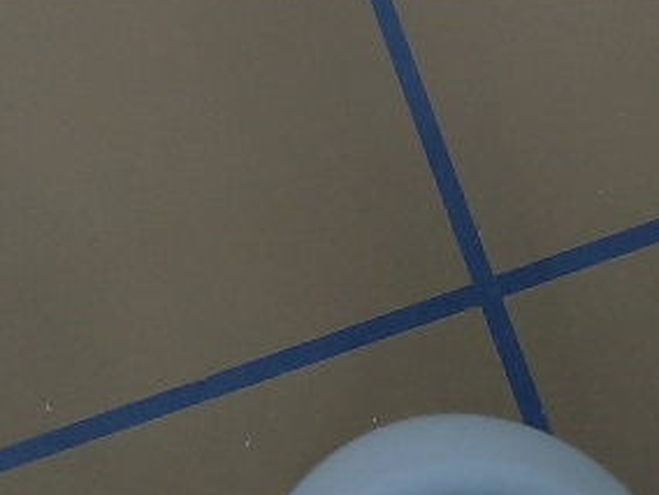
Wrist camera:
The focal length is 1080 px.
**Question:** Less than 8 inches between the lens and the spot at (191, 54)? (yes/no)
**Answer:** No.

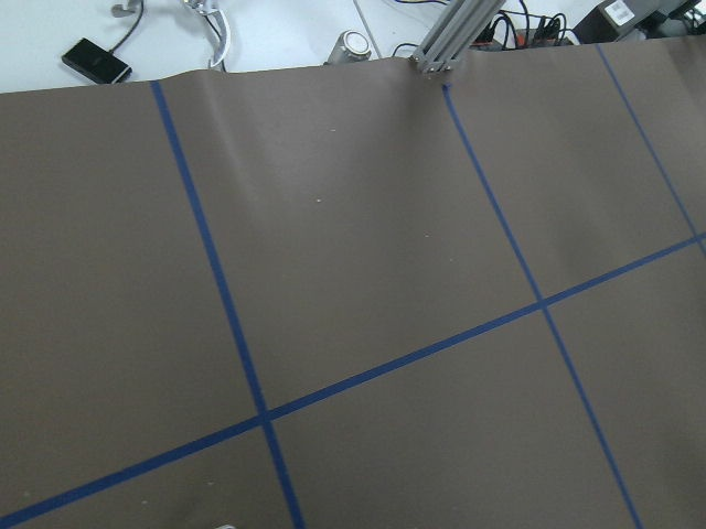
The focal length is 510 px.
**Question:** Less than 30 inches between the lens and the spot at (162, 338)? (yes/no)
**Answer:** Yes.

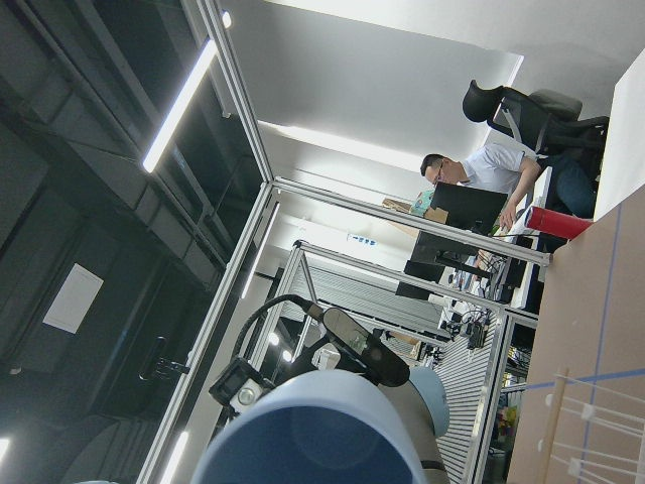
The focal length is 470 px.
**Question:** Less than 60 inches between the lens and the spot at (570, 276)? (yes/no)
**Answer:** Yes.

